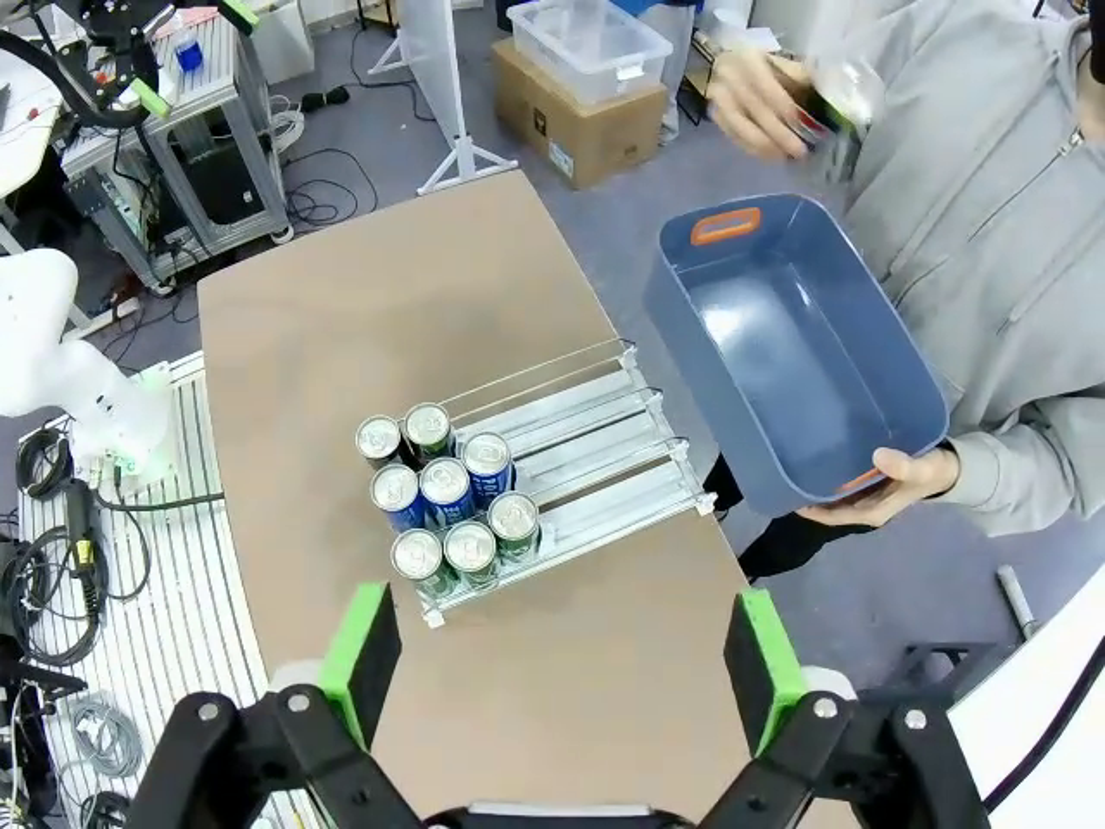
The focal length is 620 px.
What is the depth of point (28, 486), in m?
0.885
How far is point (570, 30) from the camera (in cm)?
180.1
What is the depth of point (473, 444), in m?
0.654
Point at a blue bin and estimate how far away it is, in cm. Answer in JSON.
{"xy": [803, 370], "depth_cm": 60.8}
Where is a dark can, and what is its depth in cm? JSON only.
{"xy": [486, 456], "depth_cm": 64.7}
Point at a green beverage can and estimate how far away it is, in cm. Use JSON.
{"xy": [511, 513], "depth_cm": 62.1}
